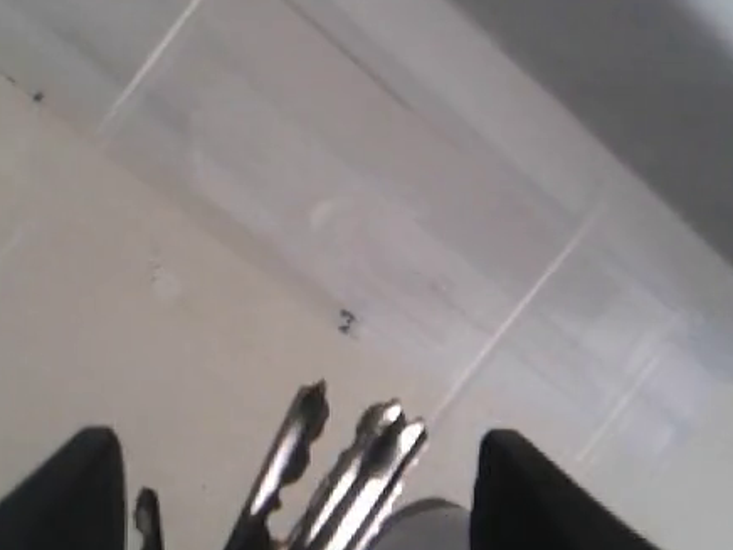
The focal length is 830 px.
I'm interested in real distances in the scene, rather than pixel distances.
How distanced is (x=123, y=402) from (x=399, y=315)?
9.9cm

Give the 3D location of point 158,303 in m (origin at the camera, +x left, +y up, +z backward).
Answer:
(0.066, -0.009, -0.259)

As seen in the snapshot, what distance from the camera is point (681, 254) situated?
34.1 centimetres

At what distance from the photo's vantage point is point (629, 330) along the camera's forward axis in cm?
33.4

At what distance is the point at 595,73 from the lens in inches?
12.47

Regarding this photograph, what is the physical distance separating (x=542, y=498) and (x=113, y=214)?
188 mm

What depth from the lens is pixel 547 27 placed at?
0.307 metres

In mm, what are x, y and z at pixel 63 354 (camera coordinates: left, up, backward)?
(93, -24, -248)

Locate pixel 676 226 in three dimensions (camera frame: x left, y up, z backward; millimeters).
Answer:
(-122, 19, -339)

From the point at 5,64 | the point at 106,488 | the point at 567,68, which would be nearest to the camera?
the point at 106,488

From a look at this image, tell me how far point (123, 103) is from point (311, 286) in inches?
3.35

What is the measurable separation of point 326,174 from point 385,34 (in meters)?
0.052

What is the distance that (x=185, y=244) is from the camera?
261 mm

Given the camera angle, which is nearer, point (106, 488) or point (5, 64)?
point (106, 488)

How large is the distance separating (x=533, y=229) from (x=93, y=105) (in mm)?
163

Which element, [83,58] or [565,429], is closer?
[83,58]

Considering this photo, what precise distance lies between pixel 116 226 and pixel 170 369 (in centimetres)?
4.9

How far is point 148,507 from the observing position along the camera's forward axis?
0.264 m

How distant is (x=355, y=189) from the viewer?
0.283 metres

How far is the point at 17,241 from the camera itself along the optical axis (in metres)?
0.240

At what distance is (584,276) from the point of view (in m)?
0.324

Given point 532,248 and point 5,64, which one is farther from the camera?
point 532,248

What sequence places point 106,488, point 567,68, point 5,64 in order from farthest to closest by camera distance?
1. point 567,68
2. point 5,64
3. point 106,488
